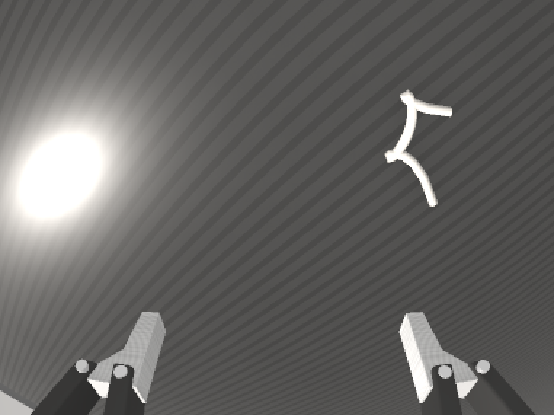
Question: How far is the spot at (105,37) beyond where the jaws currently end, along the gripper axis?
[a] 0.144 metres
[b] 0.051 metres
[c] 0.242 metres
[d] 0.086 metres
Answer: [d]

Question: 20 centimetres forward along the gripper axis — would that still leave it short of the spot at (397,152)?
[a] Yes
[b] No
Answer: [b]

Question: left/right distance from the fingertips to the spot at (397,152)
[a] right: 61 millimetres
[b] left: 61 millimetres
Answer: [a]

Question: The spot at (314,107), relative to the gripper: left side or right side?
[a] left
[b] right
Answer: [b]

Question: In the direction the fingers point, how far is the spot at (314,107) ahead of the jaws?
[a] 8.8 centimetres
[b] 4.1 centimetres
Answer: [a]

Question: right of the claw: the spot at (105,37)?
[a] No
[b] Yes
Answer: [a]

